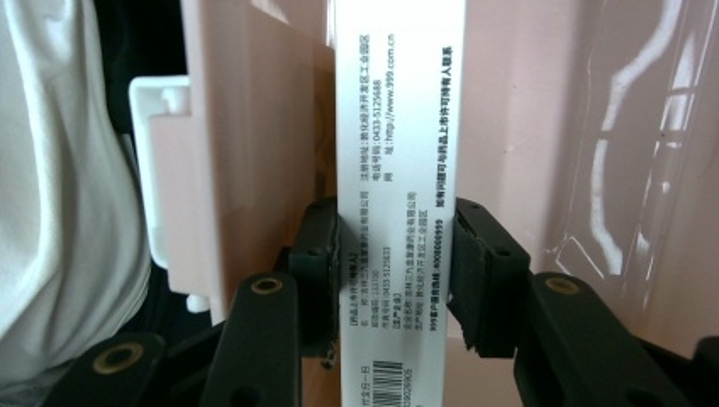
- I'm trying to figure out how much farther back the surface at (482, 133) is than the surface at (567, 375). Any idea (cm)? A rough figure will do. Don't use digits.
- twelve centimetres
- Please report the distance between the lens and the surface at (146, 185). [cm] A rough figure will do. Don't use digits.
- nine centimetres
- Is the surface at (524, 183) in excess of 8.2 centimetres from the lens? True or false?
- true
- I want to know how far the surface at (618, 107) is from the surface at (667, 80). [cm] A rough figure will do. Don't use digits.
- two centimetres
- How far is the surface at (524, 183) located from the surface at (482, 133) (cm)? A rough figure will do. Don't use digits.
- three centimetres
